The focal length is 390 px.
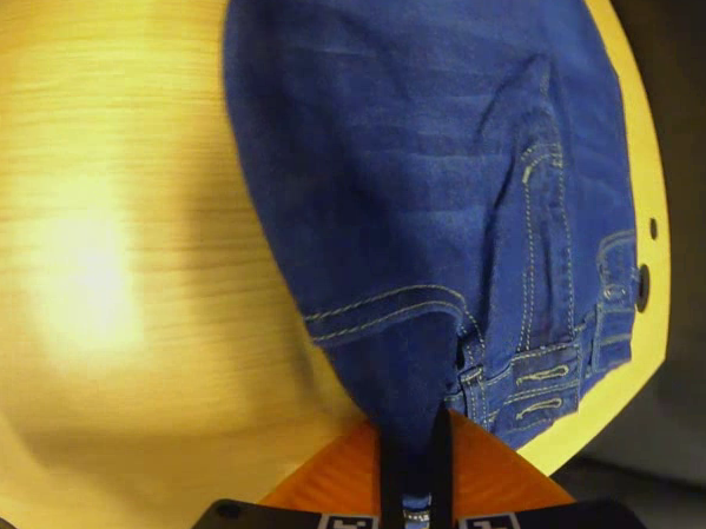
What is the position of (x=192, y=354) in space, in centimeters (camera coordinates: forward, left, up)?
(12.0, 5.7, -3.5)

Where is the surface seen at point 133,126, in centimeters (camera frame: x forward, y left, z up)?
(10.7, 7.8, 5.2)

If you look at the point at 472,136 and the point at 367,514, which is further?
the point at 472,136

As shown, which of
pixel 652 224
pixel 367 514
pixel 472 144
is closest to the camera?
pixel 367 514

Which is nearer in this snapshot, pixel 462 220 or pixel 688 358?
pixel 462 220

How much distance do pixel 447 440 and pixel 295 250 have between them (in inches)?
3.58

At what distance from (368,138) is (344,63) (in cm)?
3.8

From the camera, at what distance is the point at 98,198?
10.3cm

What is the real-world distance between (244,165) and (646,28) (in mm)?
575

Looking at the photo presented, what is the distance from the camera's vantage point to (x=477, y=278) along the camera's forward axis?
0.163 metres

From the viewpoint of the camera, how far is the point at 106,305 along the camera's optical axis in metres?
0.107

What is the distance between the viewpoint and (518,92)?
0.179m

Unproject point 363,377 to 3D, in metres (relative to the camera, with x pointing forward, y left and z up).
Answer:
(0.138, -0.003, -0.049)

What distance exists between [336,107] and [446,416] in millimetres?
140

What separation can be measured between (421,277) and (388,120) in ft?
0.238

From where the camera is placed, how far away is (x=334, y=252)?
0.135 metres

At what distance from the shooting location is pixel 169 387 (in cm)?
11.7

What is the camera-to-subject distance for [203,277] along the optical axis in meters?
0.122

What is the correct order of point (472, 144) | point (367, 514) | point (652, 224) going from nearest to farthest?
point (367, 514) → point (472, 144) → point (652, 224)

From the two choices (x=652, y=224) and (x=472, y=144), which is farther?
(x=652, y=224)

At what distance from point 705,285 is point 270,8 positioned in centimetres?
56.0

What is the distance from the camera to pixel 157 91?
10.9 centimetres

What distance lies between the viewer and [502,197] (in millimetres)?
172
